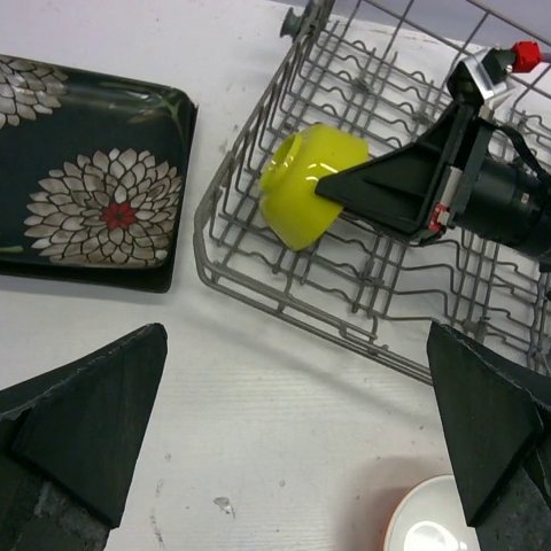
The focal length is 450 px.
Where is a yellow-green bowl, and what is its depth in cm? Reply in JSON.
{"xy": [318, 152], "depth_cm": 34.5}
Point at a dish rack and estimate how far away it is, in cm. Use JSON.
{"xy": [367, 292], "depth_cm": 44.0}
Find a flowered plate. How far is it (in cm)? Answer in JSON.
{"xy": [66, 160], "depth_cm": 39.3}
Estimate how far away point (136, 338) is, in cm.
13.0
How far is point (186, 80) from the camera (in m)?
0.479
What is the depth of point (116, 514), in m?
0.116
